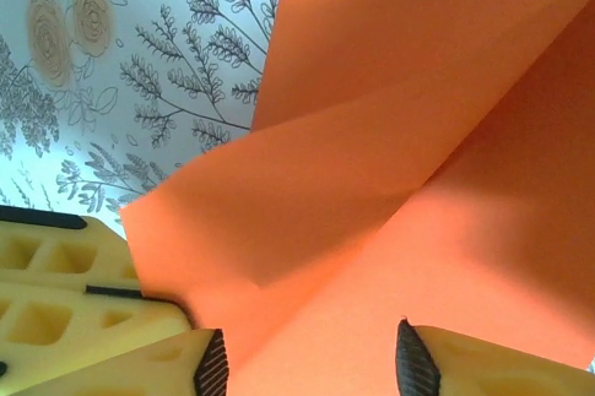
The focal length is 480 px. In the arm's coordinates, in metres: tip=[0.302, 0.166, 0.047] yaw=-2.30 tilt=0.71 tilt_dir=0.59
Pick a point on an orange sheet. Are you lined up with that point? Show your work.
Orange sheet: pixel (420, 7)
Going straight down, the gripper lands at: (394, 285)
Gap right in the image ≈ 0.003 m
Gap up in the image ≈ 0.064 m
Image right, in the arm's axes = (cos(yaw), sin(yaw)) = (cos(-2.30), sin(-2.30)) = (-0.666, -0.746)
Image up, in the arm's axes = (-sin(yaw), cos(yaw)) = (0.746, -0.666)
Move = gap right * image right + gap up * image up = 0.003 * (-0.666, -0.746) + 0.064 * (0.746, -0.666) = (0.046, -0.045) m
Goal = tip + move = (0.302, 0.166) + (0.046, -0.045) = (0.348, 0.121) m
Length of the move = sqrt(0.046^2 + (-0.045)^2) = 0.064 m
Lined up (within 0.02 m)? 0.064 >= 0.02, so no
